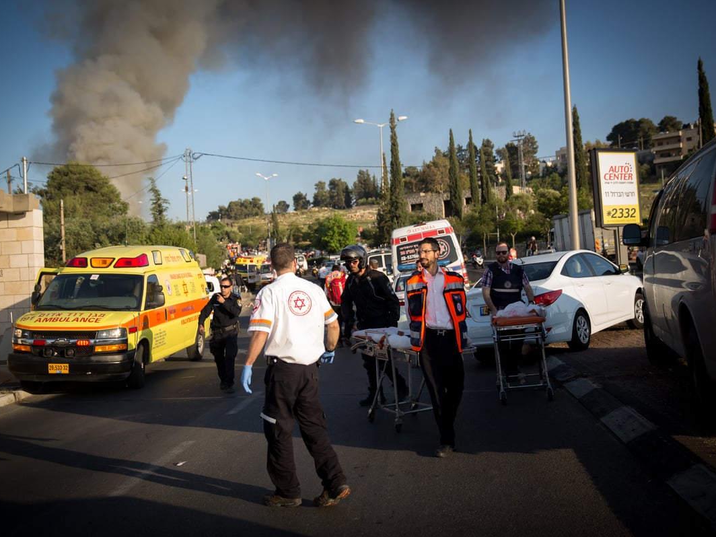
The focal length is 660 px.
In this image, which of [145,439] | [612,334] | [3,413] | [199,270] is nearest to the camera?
[145,439]

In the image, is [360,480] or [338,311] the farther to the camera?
[338,311]

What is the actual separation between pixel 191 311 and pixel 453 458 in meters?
9.29

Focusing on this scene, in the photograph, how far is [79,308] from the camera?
35.7 feet

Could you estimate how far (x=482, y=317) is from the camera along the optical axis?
10.6 m

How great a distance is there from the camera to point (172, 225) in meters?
50.9

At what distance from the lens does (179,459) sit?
20.7ft

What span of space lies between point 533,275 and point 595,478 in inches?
254

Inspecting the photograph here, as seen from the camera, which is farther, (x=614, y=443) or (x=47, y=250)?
(x=47, y=250)

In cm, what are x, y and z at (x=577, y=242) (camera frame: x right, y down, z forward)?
(555, -66, 1683)

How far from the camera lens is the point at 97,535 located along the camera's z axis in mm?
4449

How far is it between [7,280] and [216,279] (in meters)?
6.88

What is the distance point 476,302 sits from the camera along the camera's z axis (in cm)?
1077

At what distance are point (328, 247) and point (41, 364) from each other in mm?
64578

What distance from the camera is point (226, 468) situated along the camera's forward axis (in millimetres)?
5921

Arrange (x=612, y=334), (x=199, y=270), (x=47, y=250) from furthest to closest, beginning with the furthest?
(x=47, y=250) > (x=199, y=270) > (x=612, y=334)

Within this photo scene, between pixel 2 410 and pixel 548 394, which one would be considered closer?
pixel 548 394

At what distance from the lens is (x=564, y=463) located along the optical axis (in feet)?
18.2

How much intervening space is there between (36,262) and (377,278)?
11100mm

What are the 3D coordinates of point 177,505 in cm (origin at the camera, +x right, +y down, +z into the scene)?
(-136, 179, 497)

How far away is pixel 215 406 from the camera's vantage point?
29.6 feet

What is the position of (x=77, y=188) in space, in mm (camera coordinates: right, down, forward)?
(-28155, -8008, 66126)

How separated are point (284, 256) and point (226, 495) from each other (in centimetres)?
193
